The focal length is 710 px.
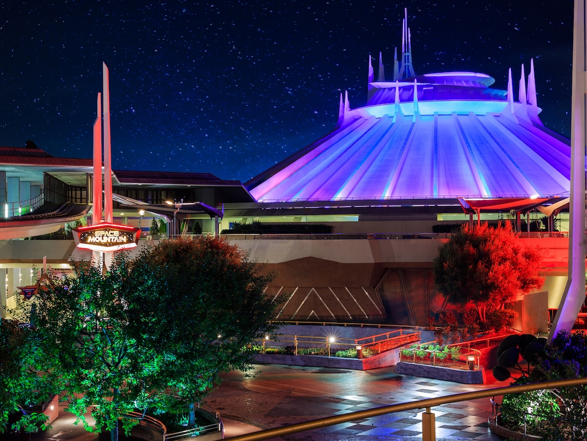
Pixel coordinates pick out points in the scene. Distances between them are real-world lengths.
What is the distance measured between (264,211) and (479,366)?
27.8 metres

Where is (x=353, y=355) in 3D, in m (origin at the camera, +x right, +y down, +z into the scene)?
(2.34, 5.28, 27.85)

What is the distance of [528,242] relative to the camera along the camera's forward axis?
111ft

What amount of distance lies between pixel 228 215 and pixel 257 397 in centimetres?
3178

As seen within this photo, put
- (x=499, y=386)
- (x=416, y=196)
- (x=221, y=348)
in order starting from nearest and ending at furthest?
(x=221, y=348)
(x=499, y=386)
(x=416, y=196)

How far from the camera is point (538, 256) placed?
1265 inches

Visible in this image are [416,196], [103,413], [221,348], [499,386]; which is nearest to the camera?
[103,413]

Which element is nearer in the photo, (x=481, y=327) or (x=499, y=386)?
(x=499, y=386)

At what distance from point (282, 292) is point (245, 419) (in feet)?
61.1

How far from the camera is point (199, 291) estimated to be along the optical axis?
16797mm

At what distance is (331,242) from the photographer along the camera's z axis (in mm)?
36267

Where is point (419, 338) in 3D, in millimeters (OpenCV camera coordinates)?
(5626, 5249, 31993)

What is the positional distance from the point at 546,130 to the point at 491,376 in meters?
45.9

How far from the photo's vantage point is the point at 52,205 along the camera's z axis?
149 ft

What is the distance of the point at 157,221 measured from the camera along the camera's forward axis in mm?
53200

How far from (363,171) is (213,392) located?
110 feet

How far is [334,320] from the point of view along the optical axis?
36.5 m

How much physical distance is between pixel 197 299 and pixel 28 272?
34.7m

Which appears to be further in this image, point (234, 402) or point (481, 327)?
point (481, 327)

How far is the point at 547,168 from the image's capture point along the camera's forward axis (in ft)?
169

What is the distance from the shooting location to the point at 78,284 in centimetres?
1549

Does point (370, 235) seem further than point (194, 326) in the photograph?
Yes

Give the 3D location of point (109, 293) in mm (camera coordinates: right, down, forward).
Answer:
(-3986, 1577, 15303)
